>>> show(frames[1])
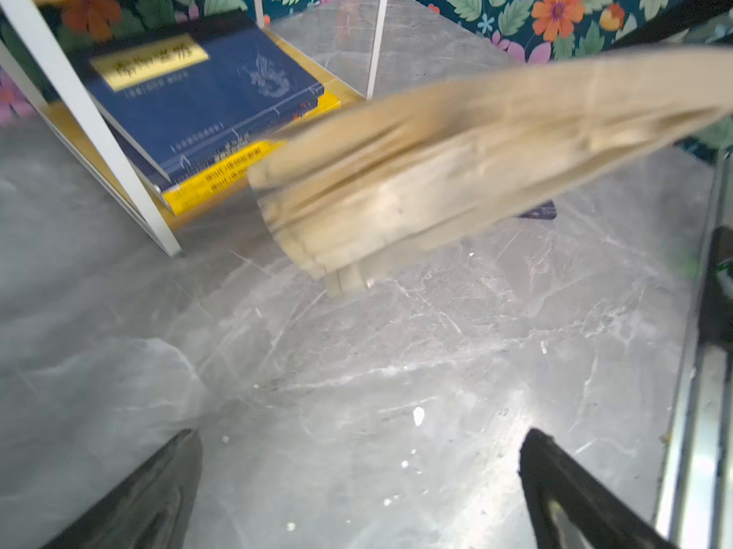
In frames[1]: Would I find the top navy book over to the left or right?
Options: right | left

left

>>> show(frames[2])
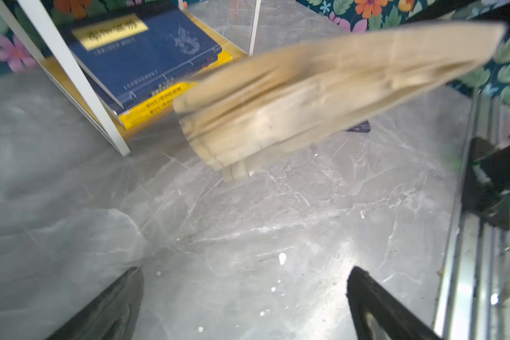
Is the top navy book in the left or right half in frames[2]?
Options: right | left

left

